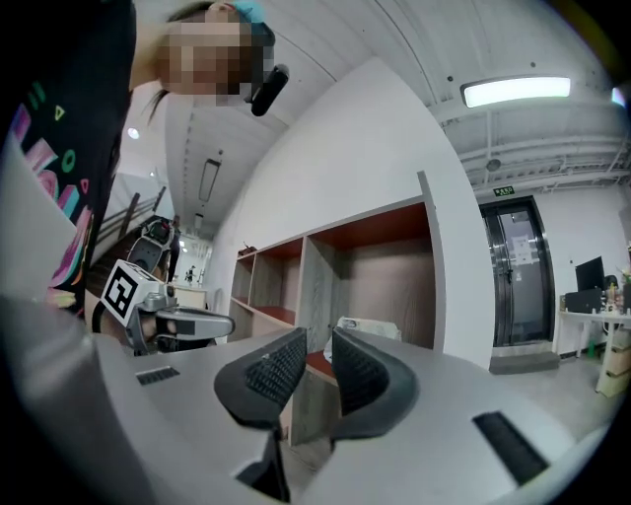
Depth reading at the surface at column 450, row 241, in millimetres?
Roughly 241 mm from the viewpoint.
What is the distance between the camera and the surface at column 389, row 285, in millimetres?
That's 305 mm.
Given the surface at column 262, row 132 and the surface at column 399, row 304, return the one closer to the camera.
Pretty sure it's the surface at column 399, row 304.
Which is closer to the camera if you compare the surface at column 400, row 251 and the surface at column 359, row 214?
Pretty sure it's the surface at column 359, row 214.
